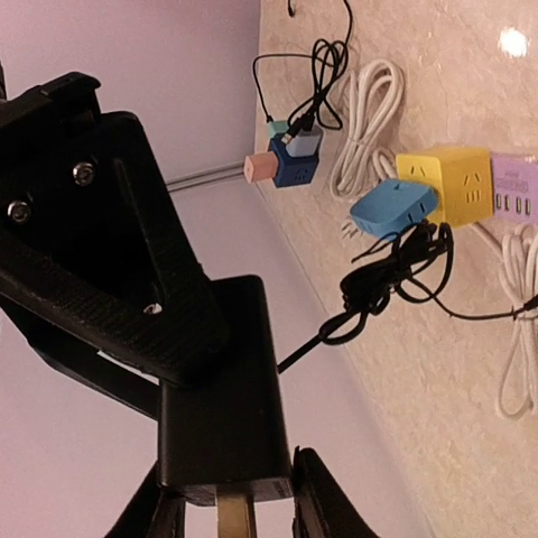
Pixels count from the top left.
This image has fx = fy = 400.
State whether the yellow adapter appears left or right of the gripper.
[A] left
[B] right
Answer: B
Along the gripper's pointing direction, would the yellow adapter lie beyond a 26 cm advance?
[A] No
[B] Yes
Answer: A
